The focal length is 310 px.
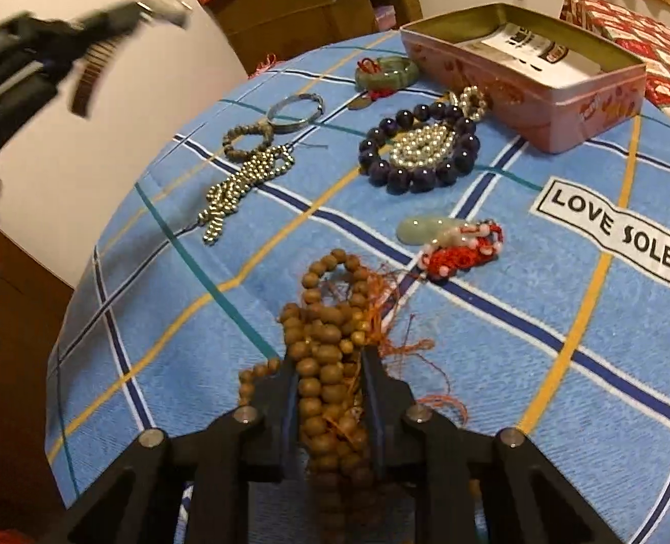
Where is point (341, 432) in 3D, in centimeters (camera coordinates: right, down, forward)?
(0.2, 5.2, 9.3)

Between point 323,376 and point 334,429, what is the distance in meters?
0.019

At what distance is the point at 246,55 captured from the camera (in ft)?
3.812

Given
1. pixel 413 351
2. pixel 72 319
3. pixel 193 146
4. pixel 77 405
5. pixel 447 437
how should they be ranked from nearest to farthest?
1. pixel 447 437
2. pixel 413 351
3. pixel 77 405
4. pixel 72 319
5. pixel 193 146

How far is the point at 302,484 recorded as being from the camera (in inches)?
3.91

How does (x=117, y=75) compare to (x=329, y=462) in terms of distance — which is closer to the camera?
(x=329, y=462)

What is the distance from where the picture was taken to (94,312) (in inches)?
7.81

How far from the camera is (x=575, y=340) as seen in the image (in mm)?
97

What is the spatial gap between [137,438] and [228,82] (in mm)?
1533

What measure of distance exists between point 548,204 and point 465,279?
0.220 feet

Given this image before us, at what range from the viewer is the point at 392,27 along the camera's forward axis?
132.0 cm

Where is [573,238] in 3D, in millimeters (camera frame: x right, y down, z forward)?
(118, -17, 120)

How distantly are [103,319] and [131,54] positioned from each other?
1.176 m

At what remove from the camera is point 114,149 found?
2.844ft

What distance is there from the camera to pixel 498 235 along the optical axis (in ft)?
0.438

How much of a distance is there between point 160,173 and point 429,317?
309mm

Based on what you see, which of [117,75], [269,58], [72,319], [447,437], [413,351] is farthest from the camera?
[269,58]

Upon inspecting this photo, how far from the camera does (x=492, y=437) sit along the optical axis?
69 mm

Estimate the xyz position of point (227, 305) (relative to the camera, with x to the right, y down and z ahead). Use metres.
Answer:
(-0.058, 0.018, 0.161)

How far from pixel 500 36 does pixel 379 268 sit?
33.2cm

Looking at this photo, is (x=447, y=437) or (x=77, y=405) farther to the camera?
(x=77, y=405)

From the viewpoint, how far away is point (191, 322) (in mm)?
161

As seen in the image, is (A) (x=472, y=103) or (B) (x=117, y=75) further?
(B) (x=117, y=75)
